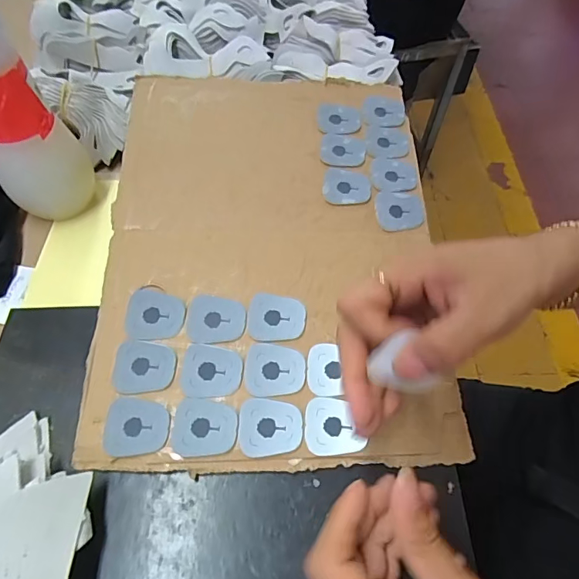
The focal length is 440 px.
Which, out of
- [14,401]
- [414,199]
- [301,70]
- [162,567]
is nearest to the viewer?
[162,567]

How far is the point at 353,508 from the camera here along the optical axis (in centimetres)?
19.7

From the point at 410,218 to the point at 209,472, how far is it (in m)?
0.24

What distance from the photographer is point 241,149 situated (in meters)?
0.38

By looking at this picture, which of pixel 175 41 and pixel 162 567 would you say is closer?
pixel 162 567

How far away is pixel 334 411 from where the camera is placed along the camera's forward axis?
0.28 m

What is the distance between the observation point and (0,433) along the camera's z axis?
0.28 metres

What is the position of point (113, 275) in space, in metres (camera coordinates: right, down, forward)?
(-0.125, -0.010, 0.318)

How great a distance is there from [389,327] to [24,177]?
12.73 inches

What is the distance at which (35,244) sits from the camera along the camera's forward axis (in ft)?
1.27

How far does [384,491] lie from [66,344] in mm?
233

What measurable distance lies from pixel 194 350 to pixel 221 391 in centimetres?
3.3

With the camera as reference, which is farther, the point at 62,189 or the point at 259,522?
the point at 62,189

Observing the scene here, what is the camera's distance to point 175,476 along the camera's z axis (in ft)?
0.88

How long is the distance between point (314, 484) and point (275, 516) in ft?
0.09

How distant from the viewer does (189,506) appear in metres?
0.26

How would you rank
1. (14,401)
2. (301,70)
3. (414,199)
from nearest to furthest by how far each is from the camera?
1. (14,401)
2. (414,199)
3. (301,70)

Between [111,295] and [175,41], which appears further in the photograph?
[175,41]

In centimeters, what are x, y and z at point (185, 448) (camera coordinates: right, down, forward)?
(-6.2, 9.5, 26.6)

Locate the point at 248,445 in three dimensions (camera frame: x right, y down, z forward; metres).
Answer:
(-0.025, 0.095, 0.269)

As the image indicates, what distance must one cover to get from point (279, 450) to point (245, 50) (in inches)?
14.84

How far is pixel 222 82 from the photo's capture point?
0.40 m

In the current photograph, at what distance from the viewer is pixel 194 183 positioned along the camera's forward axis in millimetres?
359
